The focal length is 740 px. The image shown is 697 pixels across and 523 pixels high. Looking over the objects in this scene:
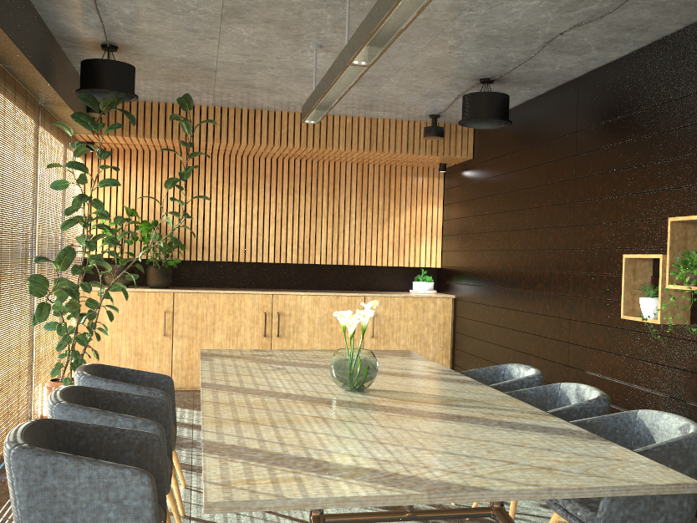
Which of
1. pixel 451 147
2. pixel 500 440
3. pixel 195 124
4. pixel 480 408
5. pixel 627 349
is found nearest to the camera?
pixel 500 440

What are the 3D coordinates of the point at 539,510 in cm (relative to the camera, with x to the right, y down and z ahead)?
(134, 174, 516)

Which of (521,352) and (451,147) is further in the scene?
(451,147)

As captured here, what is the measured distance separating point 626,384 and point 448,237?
469 cm

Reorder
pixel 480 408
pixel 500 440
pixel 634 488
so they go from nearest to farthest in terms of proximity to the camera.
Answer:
pixel 634 488, pixel 500 440, pixel 480 408

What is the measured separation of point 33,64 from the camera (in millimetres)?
5482

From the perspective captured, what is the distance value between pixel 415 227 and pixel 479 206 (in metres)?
1.51

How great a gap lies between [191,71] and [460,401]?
4567mm

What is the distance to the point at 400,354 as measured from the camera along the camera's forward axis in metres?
6.23

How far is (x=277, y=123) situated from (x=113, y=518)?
259 inches

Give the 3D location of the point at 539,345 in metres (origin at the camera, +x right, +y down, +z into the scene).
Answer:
(1.95, 0.86, 7.52)

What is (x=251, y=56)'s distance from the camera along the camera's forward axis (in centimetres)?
662

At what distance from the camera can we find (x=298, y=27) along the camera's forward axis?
5.74 meters

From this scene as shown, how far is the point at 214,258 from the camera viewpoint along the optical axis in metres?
10.2

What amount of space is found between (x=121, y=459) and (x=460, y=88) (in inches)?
209

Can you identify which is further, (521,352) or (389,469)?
(521,352)

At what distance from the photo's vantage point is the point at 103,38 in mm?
6217

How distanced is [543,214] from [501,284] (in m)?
1.27

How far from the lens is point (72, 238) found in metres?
8.85

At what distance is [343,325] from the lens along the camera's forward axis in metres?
4.46

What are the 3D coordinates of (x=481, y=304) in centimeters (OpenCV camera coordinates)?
(164, 53, 909)

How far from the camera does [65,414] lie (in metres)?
3.86
